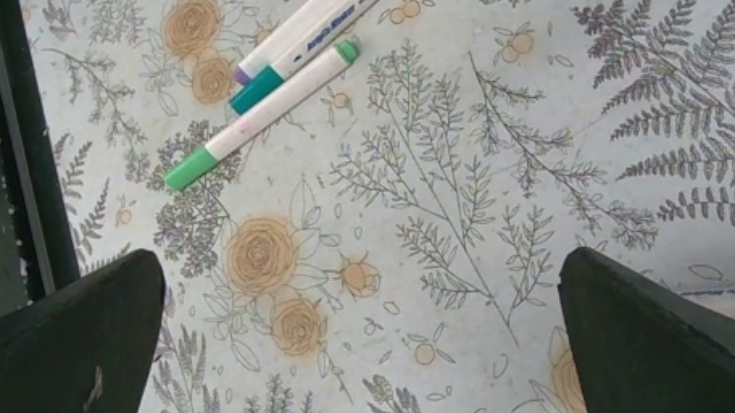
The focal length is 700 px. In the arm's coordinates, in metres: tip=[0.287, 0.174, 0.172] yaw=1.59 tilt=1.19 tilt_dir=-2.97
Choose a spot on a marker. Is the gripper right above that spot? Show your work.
Marker: pixel (326, 66)
Going straight down, the gripper lands at: (508, 324)
Offset right in the image ≈ -0.083 m
Offset up in the image ≈ 0.130 m
Image right, in the arm's axes = (cos(yaw), sin(yaw)) = (cos(1.59), sin(1.59)) = (-0.019, 1.000)
Image up, in the arm's axes = (-sin(yaw), cos(yaw)) = (-1.000, -0.019)
Move = offset right × image right + offset up × image up = -0.083 × (-0.019, 1.000) + 0.130 × (-1.000, -0.019) = (-0.128, -0.085) m
Goal = tip + move = (0.287, 0.174) + (-0.128, -0.085) = (0.159, 0.089) m
Length of the move = √((-0.128)² + (-0.085)²) = 0.154 m
Lined up (within 0.02 m)? 0.154 ≥ 0.02, so no
